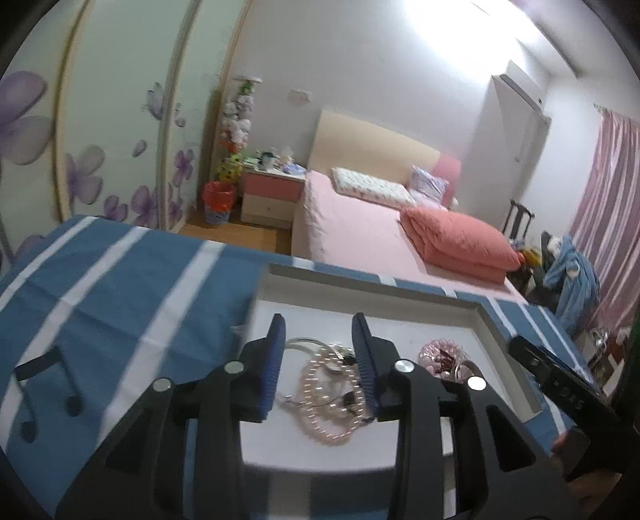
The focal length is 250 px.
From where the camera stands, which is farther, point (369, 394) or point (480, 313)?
point (480, 313)

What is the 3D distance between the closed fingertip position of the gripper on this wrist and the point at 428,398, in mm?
79

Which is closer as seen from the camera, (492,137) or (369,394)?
(369,394)

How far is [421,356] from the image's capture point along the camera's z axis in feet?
0.811

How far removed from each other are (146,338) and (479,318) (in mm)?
430

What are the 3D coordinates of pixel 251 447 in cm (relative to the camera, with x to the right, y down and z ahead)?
(-4.8, 13.2, 13.3)

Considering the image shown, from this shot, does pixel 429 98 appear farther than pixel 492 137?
No

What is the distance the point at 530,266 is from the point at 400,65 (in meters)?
2.233

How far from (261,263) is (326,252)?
71.8 cm

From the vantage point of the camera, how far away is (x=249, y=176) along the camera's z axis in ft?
5.740

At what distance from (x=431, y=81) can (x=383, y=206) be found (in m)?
1.389

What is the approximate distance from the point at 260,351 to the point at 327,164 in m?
2.108

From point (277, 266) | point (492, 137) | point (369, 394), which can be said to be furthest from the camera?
point (492, 137)

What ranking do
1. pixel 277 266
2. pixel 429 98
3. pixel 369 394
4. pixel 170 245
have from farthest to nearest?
pixel 429 98
pixel 170 245
pixel 277 266
pixel 369 394

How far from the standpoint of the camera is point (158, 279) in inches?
9.47

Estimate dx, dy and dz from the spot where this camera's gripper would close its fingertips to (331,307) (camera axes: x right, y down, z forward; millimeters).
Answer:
(15, 19, 152)

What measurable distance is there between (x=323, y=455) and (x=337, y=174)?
192.0cm

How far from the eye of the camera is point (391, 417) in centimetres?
6.4

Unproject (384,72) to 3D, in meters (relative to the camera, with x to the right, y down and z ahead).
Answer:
(0.570, -1.658, 1.633)

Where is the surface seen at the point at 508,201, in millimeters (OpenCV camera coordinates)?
(2394, -761, 2363)

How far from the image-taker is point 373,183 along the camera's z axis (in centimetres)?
188.6

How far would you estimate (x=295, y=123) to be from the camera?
6.098ft

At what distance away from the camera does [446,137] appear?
6.454 ft

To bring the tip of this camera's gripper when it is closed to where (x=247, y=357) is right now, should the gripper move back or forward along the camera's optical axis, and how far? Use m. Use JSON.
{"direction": "back", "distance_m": 0.049}

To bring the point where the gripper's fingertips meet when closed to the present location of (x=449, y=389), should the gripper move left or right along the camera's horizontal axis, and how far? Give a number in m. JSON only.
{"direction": "right", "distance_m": 0.045}

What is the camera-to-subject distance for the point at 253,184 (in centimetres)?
178.1

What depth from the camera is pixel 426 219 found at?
4.201 feet
